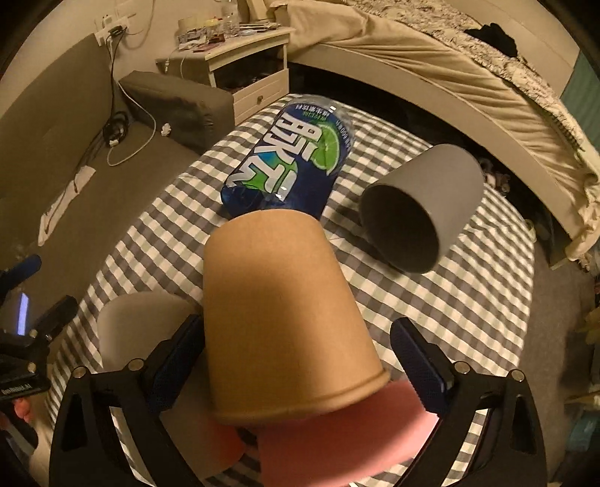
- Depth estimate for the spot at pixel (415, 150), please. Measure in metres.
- The depth is 0.222 metres.
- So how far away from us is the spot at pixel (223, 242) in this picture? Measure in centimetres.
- The camera is 9.9 centimetres from the spot at pixel (223, 242).
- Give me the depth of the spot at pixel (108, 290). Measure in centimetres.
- The spot at pixel (108, 290) sits about 15.3 centimetres away.
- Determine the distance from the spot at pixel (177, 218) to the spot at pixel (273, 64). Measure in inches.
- 42.1 inches or so.
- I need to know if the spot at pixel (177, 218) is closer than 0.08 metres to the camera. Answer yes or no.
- No.
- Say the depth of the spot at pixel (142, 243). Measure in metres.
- It's roughly 0.171 metres from the lens.
